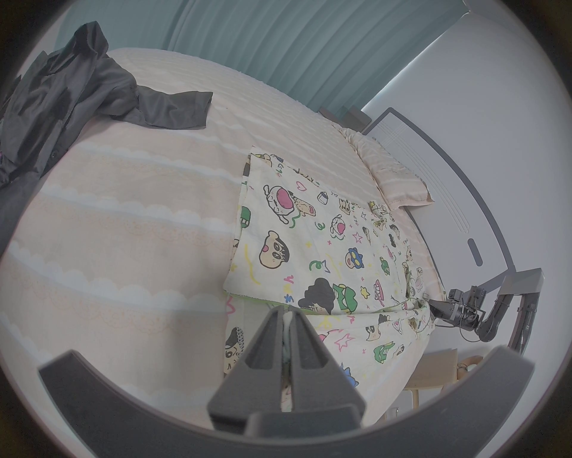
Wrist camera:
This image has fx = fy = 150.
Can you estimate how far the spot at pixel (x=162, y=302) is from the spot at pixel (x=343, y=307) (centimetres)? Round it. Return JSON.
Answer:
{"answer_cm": 20}
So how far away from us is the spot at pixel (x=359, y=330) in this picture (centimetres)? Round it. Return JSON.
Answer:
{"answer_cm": 16}
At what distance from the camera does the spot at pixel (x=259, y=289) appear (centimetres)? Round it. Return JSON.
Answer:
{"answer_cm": 14}
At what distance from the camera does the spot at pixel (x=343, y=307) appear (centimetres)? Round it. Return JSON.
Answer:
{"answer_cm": 18}
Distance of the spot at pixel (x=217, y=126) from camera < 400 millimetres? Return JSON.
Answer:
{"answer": true}
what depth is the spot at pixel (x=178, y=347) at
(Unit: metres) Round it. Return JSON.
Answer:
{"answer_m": 0.08}
